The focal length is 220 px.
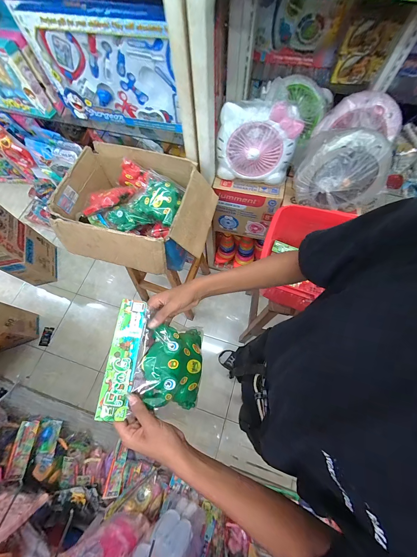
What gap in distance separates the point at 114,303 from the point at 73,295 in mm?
311

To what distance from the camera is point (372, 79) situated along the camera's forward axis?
0.773m

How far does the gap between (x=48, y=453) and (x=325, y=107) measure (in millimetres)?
1839

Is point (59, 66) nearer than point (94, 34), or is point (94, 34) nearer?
point (94, 34)

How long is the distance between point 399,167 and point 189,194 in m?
0.963

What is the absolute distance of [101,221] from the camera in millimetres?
795

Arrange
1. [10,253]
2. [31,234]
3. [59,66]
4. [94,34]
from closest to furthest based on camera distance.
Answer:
1. [94,34]
2. [59,66]
3. [10,253]
4. [31,234]

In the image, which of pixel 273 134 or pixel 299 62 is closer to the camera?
pixel 273 134

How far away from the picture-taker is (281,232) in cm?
78.3

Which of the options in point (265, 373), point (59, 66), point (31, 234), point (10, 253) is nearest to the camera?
point (265, 373)

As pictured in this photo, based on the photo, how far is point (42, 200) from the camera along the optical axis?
1.589 m

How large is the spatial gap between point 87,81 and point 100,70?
0.211ft

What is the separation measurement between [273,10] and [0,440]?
2032mm

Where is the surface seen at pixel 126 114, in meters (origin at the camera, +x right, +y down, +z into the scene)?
(-0.283, -0.563, 0.769)

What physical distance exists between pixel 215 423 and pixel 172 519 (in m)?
0.495

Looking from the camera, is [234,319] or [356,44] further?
[234,319]

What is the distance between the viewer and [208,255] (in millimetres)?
1418

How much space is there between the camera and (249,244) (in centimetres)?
129.1

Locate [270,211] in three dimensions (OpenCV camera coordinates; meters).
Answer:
(0.248, -0.266, 0.890)

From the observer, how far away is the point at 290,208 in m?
0.681

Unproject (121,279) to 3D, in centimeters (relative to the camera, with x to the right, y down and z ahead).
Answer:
(-60.8, 0.7, 155.8)

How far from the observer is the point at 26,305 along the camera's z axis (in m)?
1.494

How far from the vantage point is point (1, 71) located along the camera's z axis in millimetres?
730
